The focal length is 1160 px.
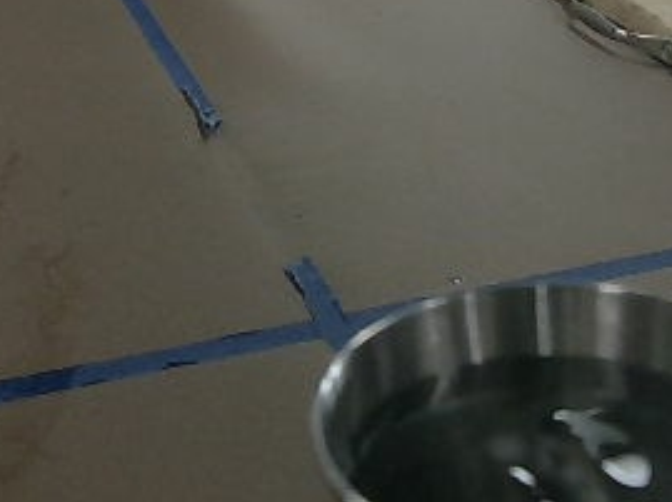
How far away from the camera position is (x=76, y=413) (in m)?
0.32

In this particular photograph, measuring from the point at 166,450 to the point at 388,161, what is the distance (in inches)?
7.33

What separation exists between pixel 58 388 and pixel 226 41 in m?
0.29

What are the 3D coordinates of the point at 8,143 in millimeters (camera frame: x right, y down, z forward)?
(-128, -43, 473)

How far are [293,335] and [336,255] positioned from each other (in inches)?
1.95

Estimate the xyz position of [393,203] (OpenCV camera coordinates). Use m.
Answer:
(0.021, -0.017, 0.427)

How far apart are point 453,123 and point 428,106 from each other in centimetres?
2.1

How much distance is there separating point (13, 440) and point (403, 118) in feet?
0.79

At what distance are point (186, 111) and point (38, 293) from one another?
0.499 feet

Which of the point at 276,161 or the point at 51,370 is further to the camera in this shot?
the point at 276,161

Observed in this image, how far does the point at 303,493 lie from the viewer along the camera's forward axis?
29.1cm

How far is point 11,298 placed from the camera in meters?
0.37

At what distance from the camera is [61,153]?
466 millimetres

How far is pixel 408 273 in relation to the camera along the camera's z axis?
1.257ft

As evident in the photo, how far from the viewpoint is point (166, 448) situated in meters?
0.31

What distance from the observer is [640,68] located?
0.55m

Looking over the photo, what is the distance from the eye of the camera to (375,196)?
17.04 inches

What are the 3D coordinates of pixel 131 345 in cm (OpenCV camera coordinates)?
(-5.9, 2.7, 34.9)

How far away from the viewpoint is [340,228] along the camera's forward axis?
0.41m
